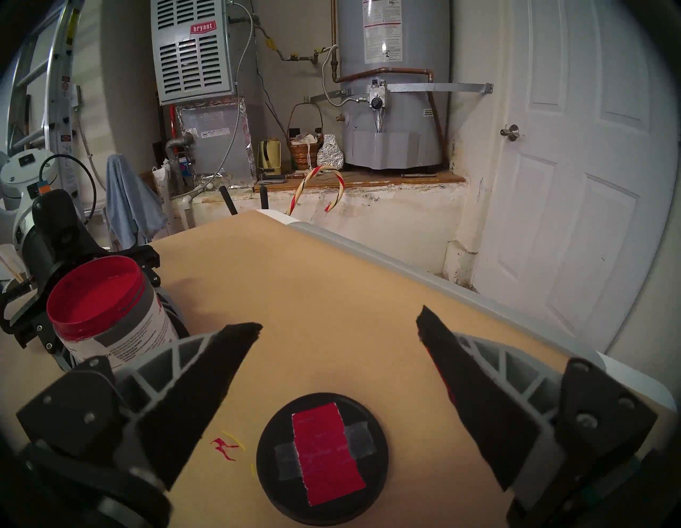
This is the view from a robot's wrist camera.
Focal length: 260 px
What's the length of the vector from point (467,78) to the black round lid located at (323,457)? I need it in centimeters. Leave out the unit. 165.2
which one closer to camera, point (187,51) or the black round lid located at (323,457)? black round lid located at (323,457)
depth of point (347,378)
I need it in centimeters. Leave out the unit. 17.9
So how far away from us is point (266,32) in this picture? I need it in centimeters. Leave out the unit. 144.3
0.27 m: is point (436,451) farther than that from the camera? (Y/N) N
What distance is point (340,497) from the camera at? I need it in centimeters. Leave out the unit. 10.9
